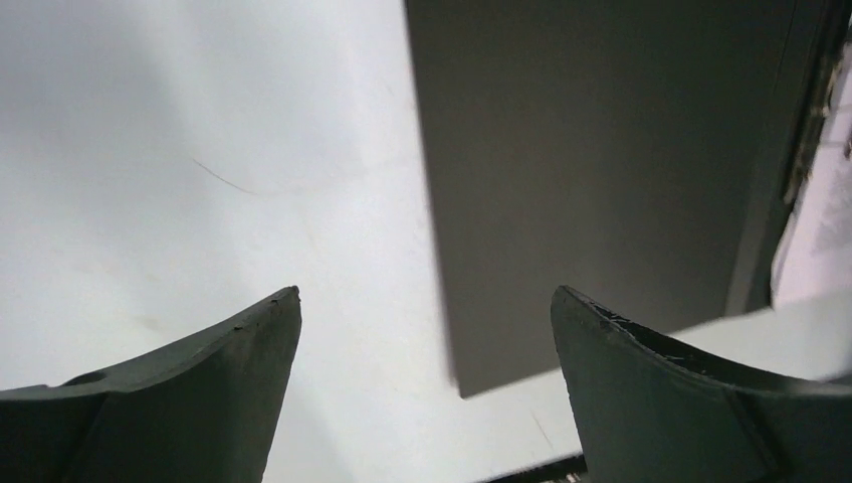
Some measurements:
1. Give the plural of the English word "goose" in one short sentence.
The plural of "goose" is "geese".
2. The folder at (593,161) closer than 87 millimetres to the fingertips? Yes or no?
no
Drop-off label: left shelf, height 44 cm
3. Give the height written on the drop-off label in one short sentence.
The height on the label is 44 cm.
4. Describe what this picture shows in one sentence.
Two dark gripper fingers reach in from the bottom edge above a white surface, where a flat black folder or binder lies with some paper visible at the right.
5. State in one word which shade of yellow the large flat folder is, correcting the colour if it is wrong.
Black
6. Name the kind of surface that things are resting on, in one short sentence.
They are resting on a smooth white surface with a few faint marks.
